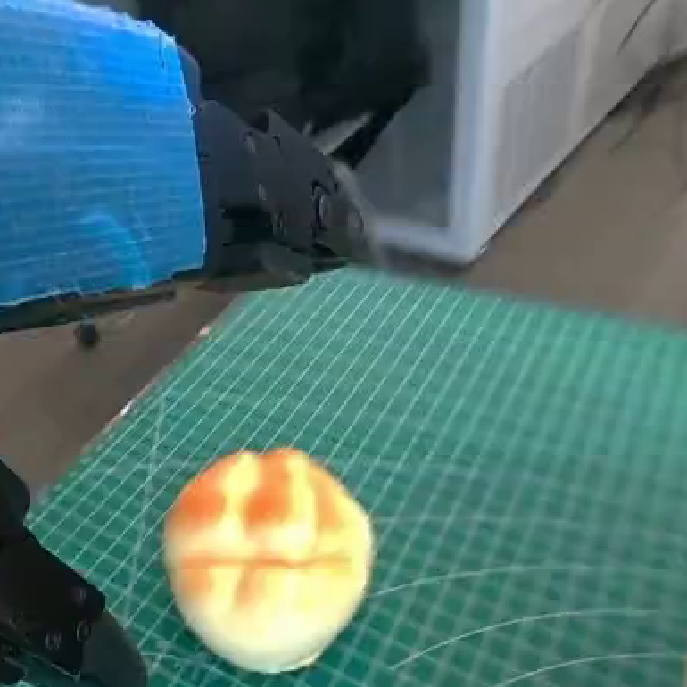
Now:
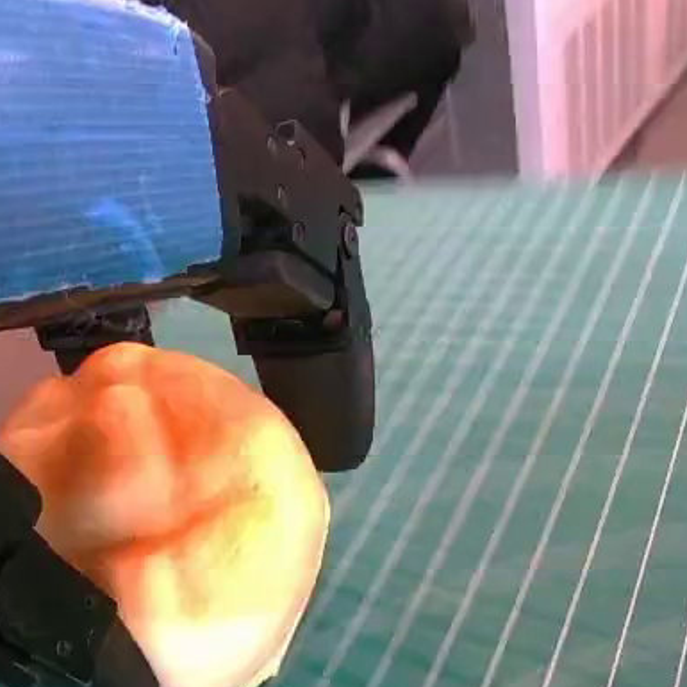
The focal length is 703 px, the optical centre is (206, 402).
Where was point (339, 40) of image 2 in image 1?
[315, 65]
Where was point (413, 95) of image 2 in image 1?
[367, 115]
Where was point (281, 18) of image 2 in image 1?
[266, 38]
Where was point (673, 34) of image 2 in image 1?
[595, 89]
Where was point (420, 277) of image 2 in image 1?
[389, 355]
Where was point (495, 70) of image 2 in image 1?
[442, 101]
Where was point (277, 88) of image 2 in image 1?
[254, 101]
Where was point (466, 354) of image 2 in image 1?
[419, 423]
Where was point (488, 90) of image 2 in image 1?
[434, 117]
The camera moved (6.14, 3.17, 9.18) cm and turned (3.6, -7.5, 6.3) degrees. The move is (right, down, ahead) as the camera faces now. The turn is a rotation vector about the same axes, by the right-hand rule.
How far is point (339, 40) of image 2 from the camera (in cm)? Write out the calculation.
In image 1: (315, 65)
Lens distortion: small
Without the rotation = (315, 65) rotated by (-3.6, 7.5, -6.3) degrees = (371, 95)
Disparity in y = 95 - 40 = 55 px
Pixels from centre = 95 - 402 = -307 px
Depth = (focal length * move down - pixels from centre * move ahead) / disparity = (703 * 3.17 - (-307) * 9.18) / 55 = (2228.51 - (-2818.26)) / 55 = 5046.77 / 55 = 91.8 cm
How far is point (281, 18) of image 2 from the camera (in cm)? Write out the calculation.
In image 1: (266, 38)
Lens distortion: small
Without the rotation = (266, 38) rotated by (-3.6, 7.5, -6.3) degrees = (319, 78)
Disparity in y = 78 - 18 = 60 px
Pixels from centre = 78 - 402 = -324 px
Depth = (focal length * move down - pixels from centre * move ahead) / disparity = (703 * 3.17 - (-324) * 9.18) / 60 = (2228.51 - (-2974.32)) / 60 = 5202.83 / 60 = 86.7 cm
